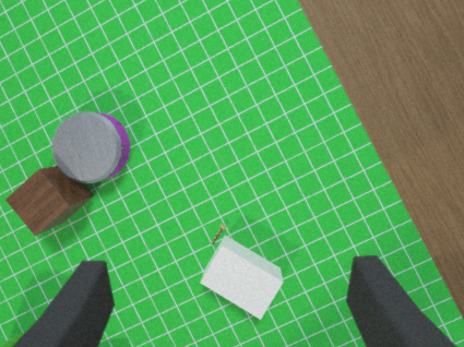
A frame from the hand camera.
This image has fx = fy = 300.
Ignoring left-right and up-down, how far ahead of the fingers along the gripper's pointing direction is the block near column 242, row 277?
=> about 18.7cm
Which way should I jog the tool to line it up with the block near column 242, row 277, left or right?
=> right
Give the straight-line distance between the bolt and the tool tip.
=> about 27.6cm
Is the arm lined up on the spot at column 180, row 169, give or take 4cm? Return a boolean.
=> false
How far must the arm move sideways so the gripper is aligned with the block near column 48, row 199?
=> left: 19.9cm
